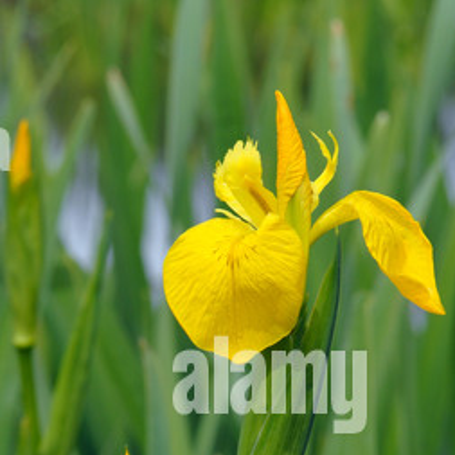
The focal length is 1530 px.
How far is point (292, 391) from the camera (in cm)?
40.5
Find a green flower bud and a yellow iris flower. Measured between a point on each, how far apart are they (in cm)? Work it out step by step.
Green flower bud: pixel (277, 452), depth ≈ 41.1 cm
Yellow iris flower: pixel (276, 247), depth ≈ 38.5 cm
Gap across the image ≈ 5.2 cm
Depth gap = 41.1 - 38.5 = 2.6 cm
Total distance = sqrt(gap across the image^2 + depth gap^2) = sqrt(5.2^2 + 2.6^2) = 5.8 cm
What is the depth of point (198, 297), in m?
0.378
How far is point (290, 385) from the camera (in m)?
0.406
